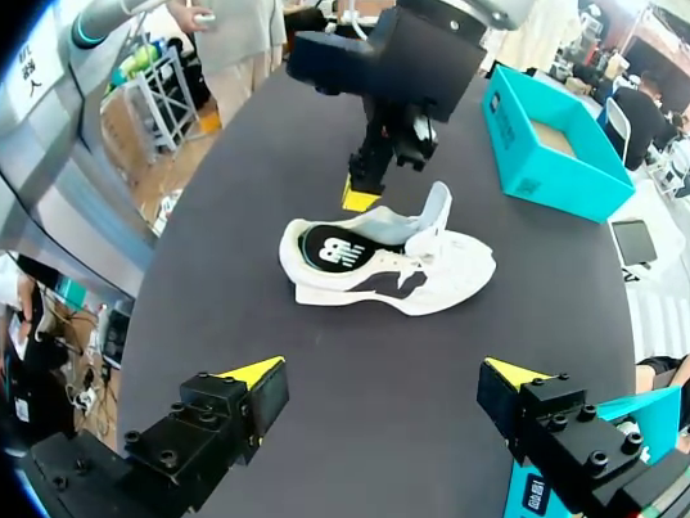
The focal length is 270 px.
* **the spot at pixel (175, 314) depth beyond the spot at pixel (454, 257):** 5.0 cm
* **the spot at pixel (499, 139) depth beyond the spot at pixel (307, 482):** 22.0 cm
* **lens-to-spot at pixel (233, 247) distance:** 41.7 cm
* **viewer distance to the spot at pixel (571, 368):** 29.8 cm
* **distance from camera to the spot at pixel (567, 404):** 5.2 cm
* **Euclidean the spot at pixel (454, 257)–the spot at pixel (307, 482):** 35.6 cm
